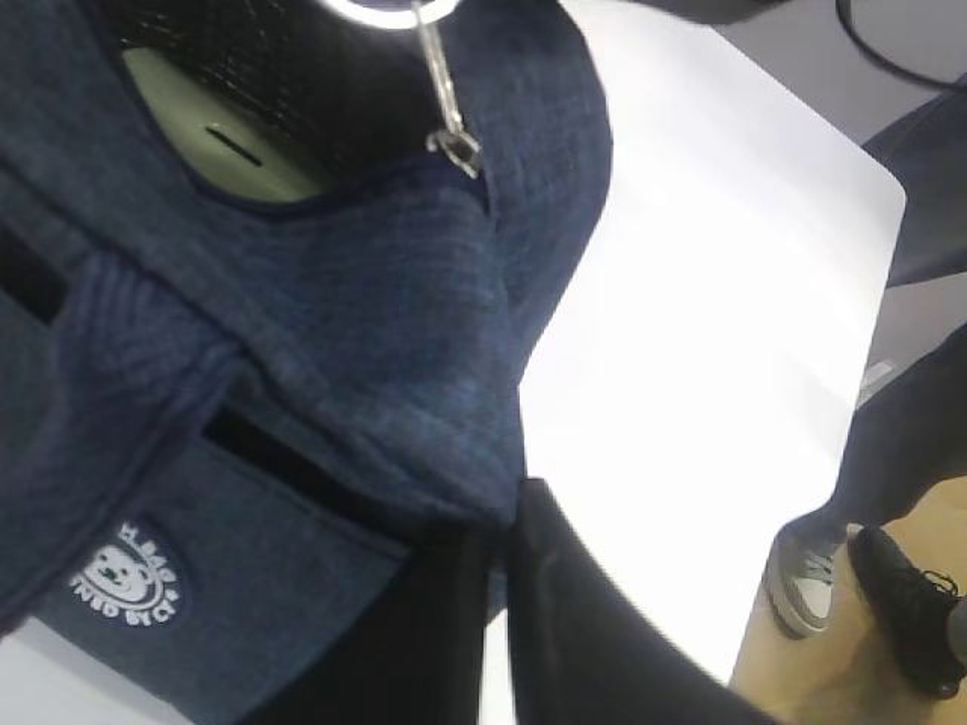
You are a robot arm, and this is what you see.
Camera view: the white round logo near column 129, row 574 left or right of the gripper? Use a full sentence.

With respect to the fingers, the white round logo near column 129, row 574 is located on the left.

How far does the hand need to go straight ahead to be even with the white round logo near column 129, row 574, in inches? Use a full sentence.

In the gripper's forward direction, the gap from the tips to the white round logo near column 129, row 574 measures 0.8in.

